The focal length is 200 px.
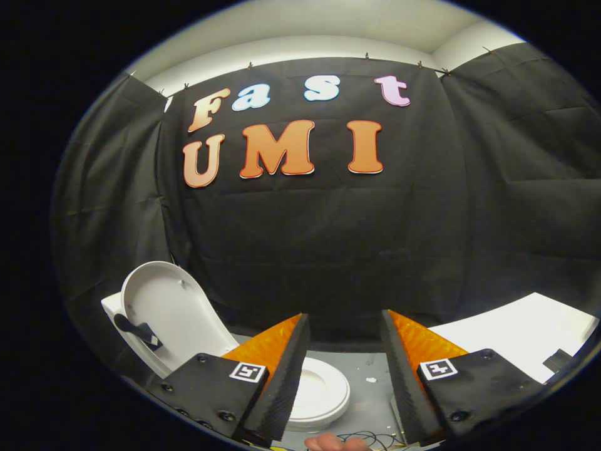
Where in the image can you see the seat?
(322,392)

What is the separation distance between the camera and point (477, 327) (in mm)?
332

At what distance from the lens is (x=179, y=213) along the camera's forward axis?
1.264 metres

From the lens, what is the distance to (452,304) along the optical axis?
847mm

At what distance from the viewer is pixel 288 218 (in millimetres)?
1034

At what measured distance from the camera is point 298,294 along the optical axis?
1.080m

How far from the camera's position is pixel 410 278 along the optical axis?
0.915m

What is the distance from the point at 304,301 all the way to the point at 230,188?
828 mm

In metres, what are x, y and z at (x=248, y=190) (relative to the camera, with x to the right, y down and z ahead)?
(-0.284, -0.216, 1.070)

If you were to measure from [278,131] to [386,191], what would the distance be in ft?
2.224

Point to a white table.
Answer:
[522, 335]

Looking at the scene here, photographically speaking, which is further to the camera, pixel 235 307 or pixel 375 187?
pixel 235 307

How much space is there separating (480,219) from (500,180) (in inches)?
10.82

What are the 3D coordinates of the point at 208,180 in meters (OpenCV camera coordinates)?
(-0.574, -0.312, 1.135)

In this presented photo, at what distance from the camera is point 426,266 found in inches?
34.84

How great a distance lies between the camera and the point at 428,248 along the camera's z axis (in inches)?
34.47

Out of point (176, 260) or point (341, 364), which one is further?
point (176, 260)

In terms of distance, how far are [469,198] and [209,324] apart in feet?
4.430

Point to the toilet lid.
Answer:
[168, 310]

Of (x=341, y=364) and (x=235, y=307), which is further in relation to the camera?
(x=235, y=307)
